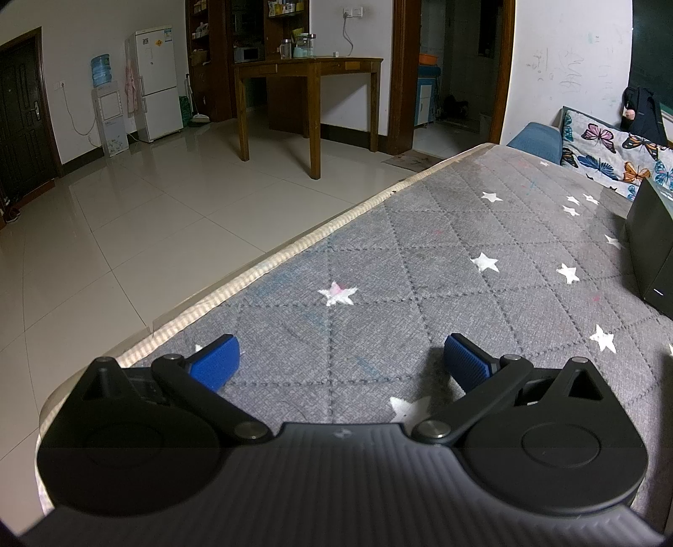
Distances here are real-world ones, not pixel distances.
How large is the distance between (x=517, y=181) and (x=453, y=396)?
32.5 cm

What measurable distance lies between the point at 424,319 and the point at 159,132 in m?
4.107

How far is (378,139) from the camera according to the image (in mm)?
2400

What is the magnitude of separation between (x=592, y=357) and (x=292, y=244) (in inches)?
9.00

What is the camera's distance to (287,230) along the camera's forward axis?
4.817ft

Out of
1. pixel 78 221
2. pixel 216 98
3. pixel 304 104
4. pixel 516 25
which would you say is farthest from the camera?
pixel 216 98

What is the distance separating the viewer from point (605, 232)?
0.266 meters

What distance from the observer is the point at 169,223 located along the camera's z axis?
60.47 inches

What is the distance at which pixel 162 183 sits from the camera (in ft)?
6.569

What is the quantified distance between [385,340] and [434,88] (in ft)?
11.600

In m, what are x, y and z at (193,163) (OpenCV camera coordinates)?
(-1.248, -0.809, 2.294)

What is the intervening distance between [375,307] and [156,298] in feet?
3.881

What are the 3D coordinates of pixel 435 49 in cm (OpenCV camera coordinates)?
(114.9, -267.6, 320.0)

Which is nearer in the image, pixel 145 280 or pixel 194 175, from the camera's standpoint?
pixel 145 280

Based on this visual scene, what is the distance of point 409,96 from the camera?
2.188 meters

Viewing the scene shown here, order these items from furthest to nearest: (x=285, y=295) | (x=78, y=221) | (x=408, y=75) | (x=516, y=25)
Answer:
1. (x=408, y=75)
2. (x=78, y=221)
3. (x=516, y=25)
4. (x=285, y=295)

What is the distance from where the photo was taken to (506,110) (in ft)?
5.438

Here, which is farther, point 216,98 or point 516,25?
point 216,98

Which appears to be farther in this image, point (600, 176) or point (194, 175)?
point (194, 175)

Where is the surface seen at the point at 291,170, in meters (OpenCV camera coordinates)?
(-0.365, -0.622, 2.072)

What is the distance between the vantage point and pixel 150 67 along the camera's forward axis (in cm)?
266.0

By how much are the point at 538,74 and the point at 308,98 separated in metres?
1.433

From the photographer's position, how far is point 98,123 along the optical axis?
2.710 metres
